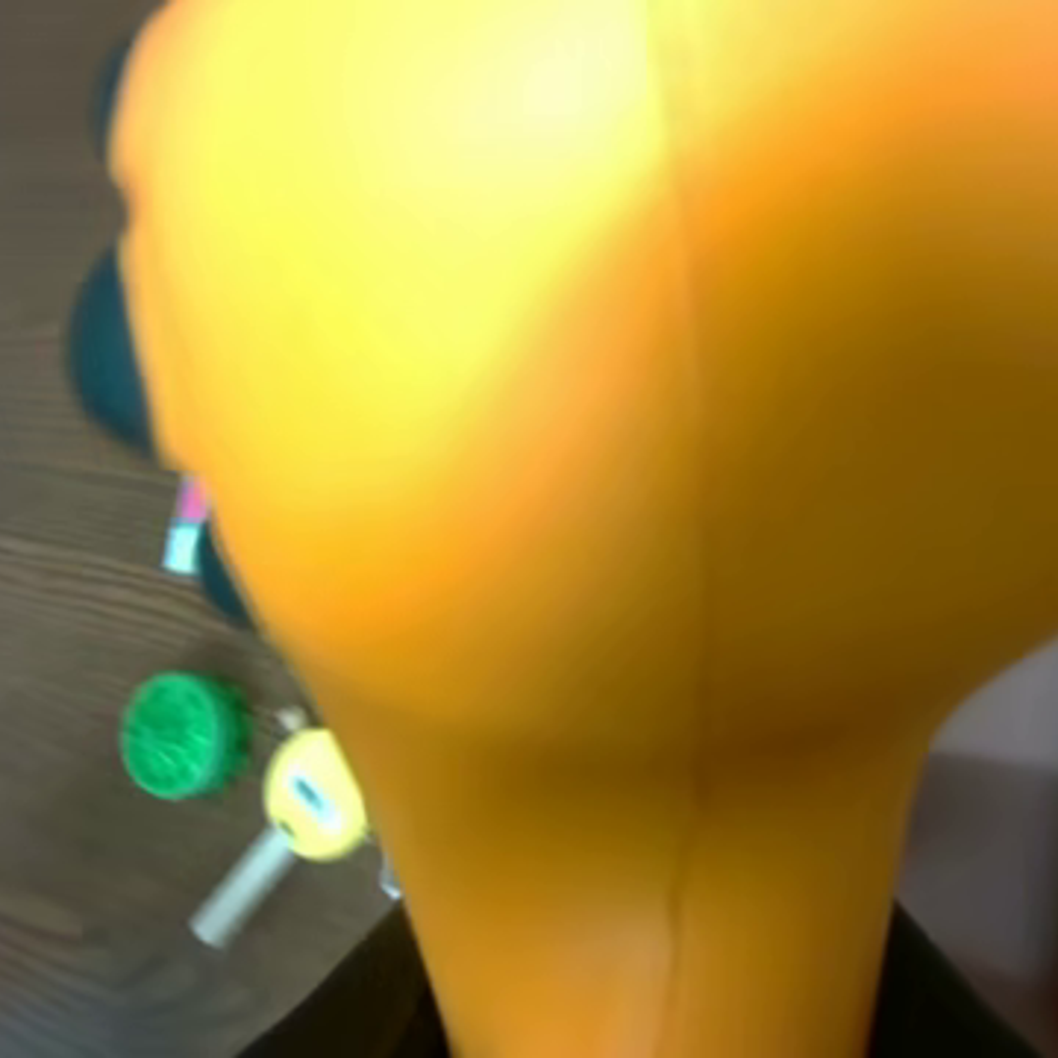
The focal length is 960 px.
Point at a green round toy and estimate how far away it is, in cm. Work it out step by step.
Location: (186, 721)
Endpoints: (121, 736), (245, 736)
Size in the image = 245 - 121 = 124 px
Actual size ≈ 5.5 cm
Depth = focal length * actual size / size in the image = 960 * 5.5 / 124 = 42.6 cm
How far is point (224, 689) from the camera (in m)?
0.418
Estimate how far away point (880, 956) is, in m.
0.065
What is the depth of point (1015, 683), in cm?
30.4
